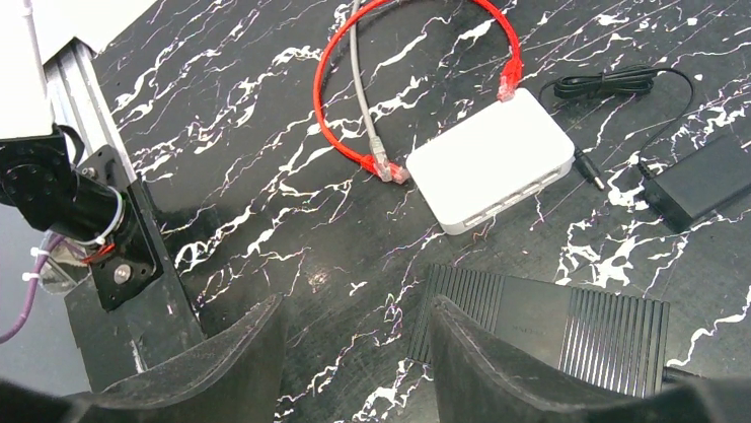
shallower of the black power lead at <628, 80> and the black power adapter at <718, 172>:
the black power adapter
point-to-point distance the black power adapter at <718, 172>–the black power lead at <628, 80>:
90 millimetres
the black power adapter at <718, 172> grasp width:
36 millimetres
